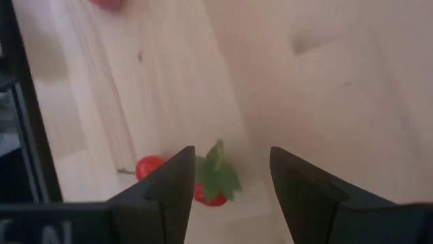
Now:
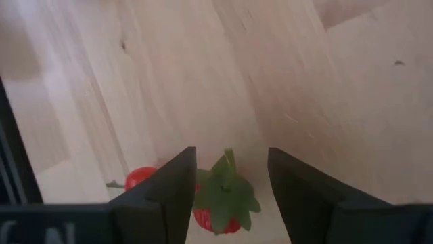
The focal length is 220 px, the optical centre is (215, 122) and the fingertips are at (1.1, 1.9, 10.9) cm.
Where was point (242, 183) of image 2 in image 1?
[228, 168]
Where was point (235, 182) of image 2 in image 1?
[223, 167]
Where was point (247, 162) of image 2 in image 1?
[236, 157]
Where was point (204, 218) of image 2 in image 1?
[199, 191]
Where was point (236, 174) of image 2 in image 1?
[224, 161]
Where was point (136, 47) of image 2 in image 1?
[150, 59]
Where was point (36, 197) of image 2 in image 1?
[53, 182]
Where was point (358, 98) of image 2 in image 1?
[318, 109]
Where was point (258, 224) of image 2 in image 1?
[241, 200]
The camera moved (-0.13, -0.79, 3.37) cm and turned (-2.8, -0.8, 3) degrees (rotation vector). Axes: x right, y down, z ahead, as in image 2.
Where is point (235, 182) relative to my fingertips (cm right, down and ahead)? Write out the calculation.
In image 1: (223, 167)
Lens distortion: small
Corrected for the turn = (223, 167) rotated by (2.8, 0.8, -3) degrees = (228, 155)
Parallax in y = 155 - 182 = -27 px
Pixels from centre = 155 - 122 = 33 px
Depth = (focal length * move down - pixels from centre * move ahead) / parallax = (220 * (-0.79) - 33 * 3.37) / (-27) = (-173.8 - 111.21) / (-27) = -285.01 / (-27) = 10.6 cm
Right of the camera = (x - centre x) * depth / focal length = (235 - 215) * 10.6 / 220 = 1.0 cm
Down from the camera = (y - centre y) * depth / focal length = (182 - 122) * 10.6 / 220 = 2.9 cm
Offset = (right, down, depth) - fingertips = (1.0, 2.9, 10.6) - (1.1, 1.9, 10.9) = (-0.1, 1.0, -0.3) cm
Would closing now pinch that exact spot? yes
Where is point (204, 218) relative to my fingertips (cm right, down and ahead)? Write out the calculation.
In image 1: (199, 191)
Lens distortion: small
Corrected for the turn = (199, 191) rotated by (2.8, 0.8, -3) degrees = (206, 180)
Parallax in y = 180 - 218 = -38 px
Pixels from centre = 180 - 122 = 58 px
Depth = (focal length * move down - pixels from centre * move ahead) / parallax = (220 * (-0.79) - 58 * 3.37) / (-38) = (-173.8 - 195.46) / (-38) = -369.26 / (-38) = 9.7 cm
Right of the camera = (x - centre x) * depth / focal length = (204 - 215) * 9.7 / 220 = -0.5 cm
Down from the camera = (y - centre y) * depth / focal length = (218 - 122) * 9.7 / 220 = 4.2 cm
Offset = (right, down, depth) - fingertips = (-0.5, 4.2, 9.7) - (1.1, 1.9, 10.9) = (-1.6, 2.3, -1.2) cm
Would closing now pinch that exact spot? no
